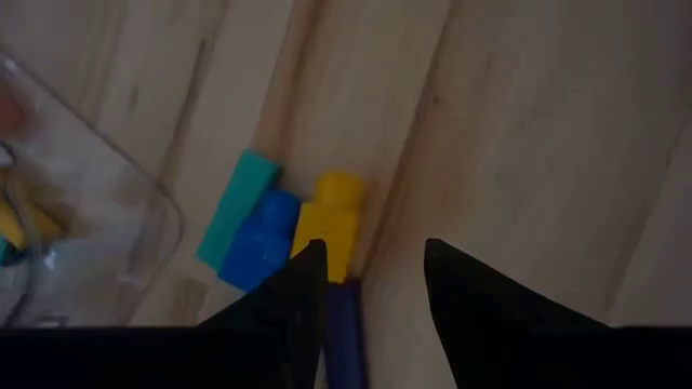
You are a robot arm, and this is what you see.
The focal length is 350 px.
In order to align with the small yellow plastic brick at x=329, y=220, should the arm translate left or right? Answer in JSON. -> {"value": "left"}
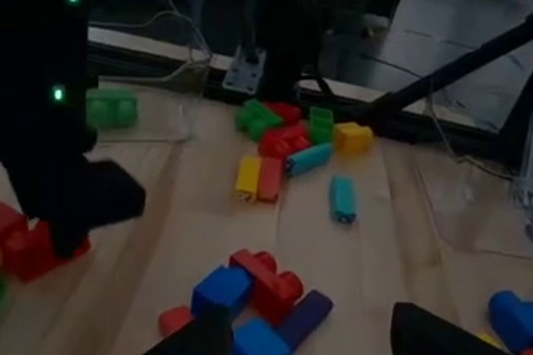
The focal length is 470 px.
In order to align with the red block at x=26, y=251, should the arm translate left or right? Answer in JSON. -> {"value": "left"}
